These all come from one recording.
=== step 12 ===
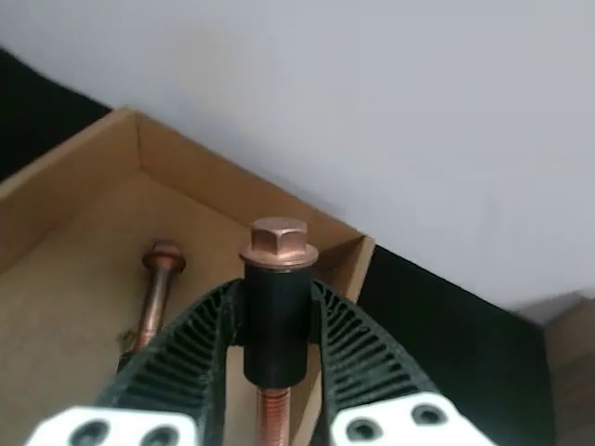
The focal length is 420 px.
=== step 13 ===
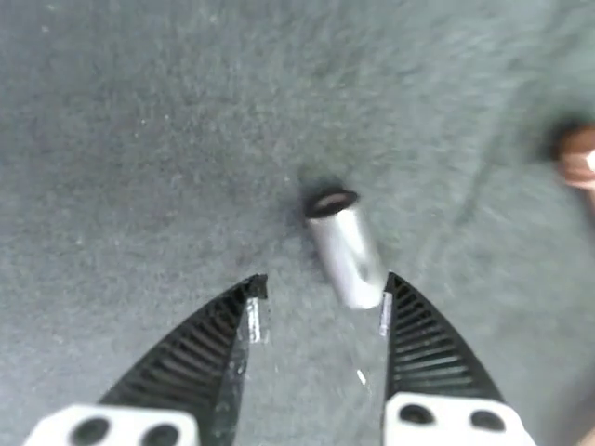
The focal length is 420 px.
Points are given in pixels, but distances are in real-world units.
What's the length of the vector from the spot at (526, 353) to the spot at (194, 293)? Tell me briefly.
Just about 0.163 meters.
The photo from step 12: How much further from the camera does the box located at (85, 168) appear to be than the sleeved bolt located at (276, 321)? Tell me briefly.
Around 0.099 meters deeper.
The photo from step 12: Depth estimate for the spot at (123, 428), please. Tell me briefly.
Approximately 0.070 meters.
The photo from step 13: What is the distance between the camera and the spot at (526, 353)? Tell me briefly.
0.207 meters.
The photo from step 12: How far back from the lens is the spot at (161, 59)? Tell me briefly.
Approximately 0.245 meters.
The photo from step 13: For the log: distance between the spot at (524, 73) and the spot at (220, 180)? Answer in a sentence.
The distance is about 0.108 meters.
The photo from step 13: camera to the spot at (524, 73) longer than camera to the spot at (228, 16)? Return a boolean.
True
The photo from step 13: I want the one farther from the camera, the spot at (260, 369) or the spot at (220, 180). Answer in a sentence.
The spot at (260, 369) lies farther out.
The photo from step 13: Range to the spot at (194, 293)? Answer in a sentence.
The spot at (194, 293) sits about 0.157 meters away.
